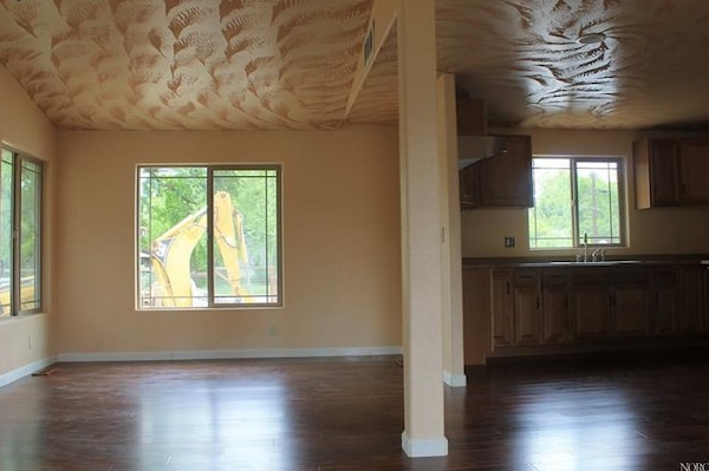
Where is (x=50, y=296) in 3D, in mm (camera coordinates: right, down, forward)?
(-2992, 604, 5531)

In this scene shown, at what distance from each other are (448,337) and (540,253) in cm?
217

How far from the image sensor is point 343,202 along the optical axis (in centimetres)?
592

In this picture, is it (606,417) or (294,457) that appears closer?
(294,457)

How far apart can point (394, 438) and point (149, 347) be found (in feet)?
11.1

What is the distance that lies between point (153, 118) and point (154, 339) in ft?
7.24

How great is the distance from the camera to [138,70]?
4.53 m

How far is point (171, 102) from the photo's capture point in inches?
201

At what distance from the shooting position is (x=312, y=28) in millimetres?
3967

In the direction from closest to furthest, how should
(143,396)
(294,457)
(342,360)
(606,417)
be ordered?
(294,457) < (606,417) < (143,396) < (342,360)

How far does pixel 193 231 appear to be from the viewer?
5879 mm

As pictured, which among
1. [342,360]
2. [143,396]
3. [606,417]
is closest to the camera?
[606,417]

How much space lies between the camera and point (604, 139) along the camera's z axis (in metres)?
6.33

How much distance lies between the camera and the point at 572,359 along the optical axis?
5.41 m

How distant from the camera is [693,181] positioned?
6.09m

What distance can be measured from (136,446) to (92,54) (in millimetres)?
2942

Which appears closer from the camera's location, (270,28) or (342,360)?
(270,28)

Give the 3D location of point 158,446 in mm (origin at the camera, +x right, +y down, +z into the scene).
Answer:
(-1085, 1173, 3129)

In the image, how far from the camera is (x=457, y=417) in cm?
358

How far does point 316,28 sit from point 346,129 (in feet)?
6.54

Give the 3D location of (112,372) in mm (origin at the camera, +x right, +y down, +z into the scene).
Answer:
(-2194, 1244, 5113)

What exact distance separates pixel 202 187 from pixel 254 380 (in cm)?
224

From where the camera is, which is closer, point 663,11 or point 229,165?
point 663,11
